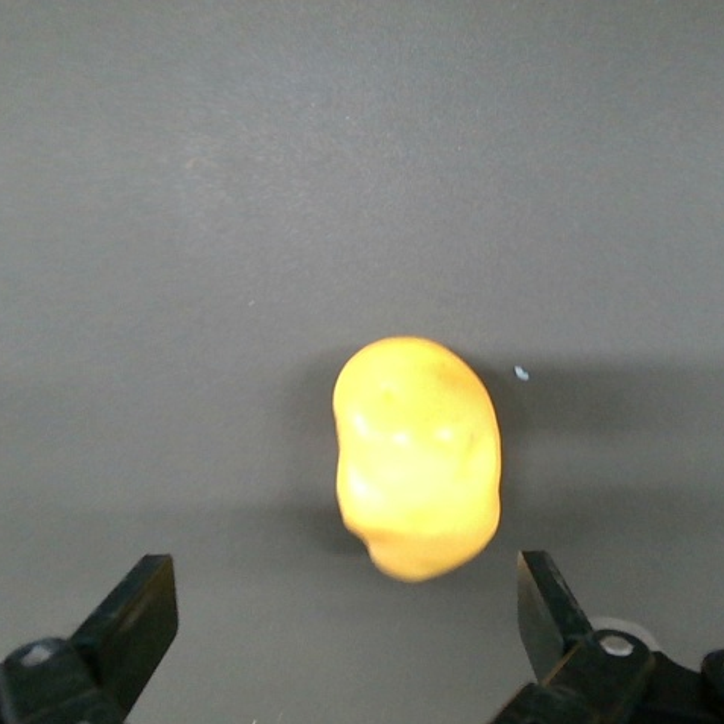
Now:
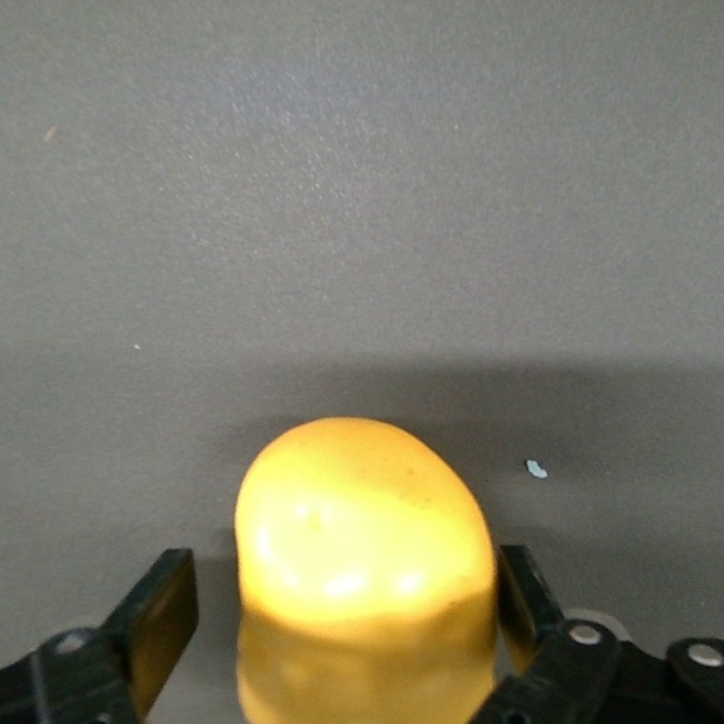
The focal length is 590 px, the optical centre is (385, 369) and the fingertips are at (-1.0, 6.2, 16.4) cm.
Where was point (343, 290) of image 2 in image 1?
[388, 260]
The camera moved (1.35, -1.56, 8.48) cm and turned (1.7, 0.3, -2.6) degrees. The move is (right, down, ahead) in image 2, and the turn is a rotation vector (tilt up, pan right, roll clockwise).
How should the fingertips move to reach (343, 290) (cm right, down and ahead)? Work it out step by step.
Match in image 1: (388, 260)
Lens distortion: small
Corrected for the turn = (388, 260) rotated by (-1.7, -0.3, 2.6) degrees = (389, 278)
Disparity in x = 389 - 343 = 46 px
Pixels from centre = 389 - 385 = 4 px
Depth = (focal length × move right - pixels from centre × move ahead) / disparity = (590 × 1.35 - 4 × 8.48) / 46 = (796.5 - 33.92) / 46 = 762.58 / 46 = 16.6 cm
Right of the camera = (x - centre x) × depth / focal length = (343 - 385) × 16.6 / 590 = -1.2 cm
Down from the camera = (y - centre y) × depth / focal length = (290 - 369) × 16.6 / 590 = -2.2 cm
From the fingertips = (right, down, depth) - fingertips = (-1.2, -2.2, 16.6) - (-1.0, 6.2, 16.4) = (-0.2, -8.4, 0.2) cm
Between the fingers? no
